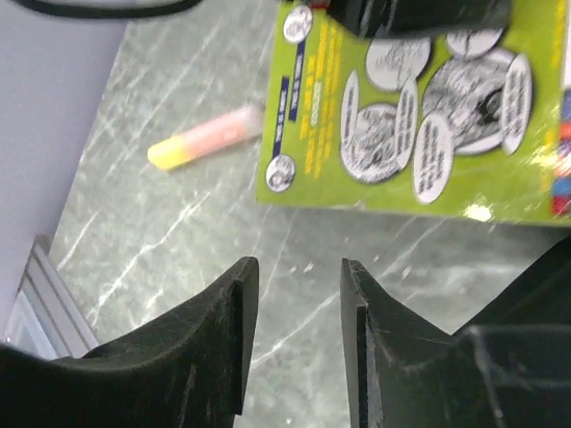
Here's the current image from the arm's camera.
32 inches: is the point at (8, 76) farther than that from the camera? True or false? False.
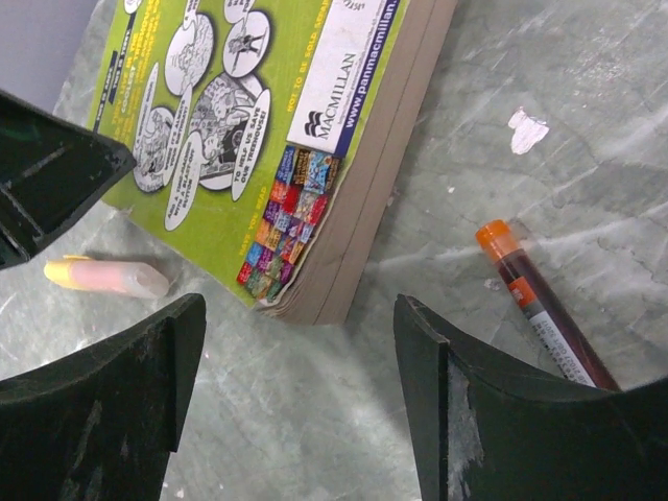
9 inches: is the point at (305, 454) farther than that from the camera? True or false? False.
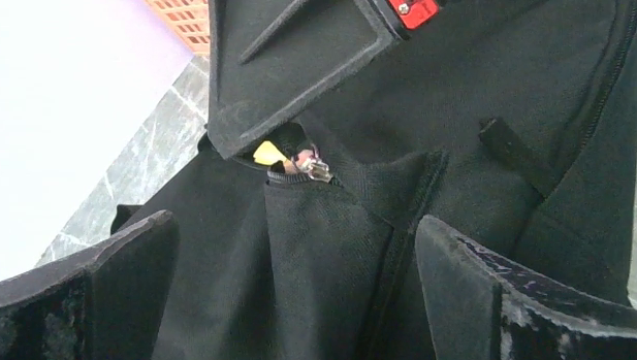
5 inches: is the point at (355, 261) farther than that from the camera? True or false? True.
